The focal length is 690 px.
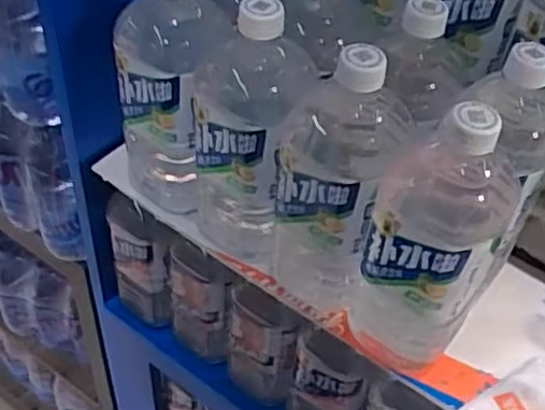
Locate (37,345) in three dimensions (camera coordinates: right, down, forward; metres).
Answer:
(-0.385, 0.230, 1.147)

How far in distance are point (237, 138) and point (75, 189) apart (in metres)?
0.280

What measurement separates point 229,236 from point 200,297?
0.123 m

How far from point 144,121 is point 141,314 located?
1.055ft

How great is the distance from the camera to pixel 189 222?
0.624m

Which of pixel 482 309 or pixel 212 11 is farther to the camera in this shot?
pixel 482 309

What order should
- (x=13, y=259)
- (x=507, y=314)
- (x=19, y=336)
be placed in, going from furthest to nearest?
1. (x=19, y=336)
2. (x=13, y=259)
3. (x=507, y=314)

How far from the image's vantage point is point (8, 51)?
607mm

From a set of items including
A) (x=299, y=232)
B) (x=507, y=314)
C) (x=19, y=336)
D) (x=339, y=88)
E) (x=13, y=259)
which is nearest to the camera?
(x=339, y=88)

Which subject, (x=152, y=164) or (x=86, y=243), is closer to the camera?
(x=152, y=164)

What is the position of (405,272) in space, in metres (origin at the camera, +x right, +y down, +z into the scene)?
(0.088, 0.045, 0.456)

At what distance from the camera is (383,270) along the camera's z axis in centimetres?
46.9

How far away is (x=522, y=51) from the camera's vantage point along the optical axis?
438 millimetres

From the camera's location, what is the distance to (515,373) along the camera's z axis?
0.541 metres

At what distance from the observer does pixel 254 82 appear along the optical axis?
19.79 inches

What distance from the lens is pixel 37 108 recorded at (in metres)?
0.648

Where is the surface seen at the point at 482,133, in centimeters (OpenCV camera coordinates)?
(12.0, -4.1, 39.2)

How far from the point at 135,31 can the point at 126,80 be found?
0.038m

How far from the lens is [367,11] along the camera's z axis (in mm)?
559

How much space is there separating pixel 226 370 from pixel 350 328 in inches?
10.56

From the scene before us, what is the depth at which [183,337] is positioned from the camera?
2.543ft

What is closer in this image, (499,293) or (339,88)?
(339,88)

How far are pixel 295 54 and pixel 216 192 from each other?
0.422 ft
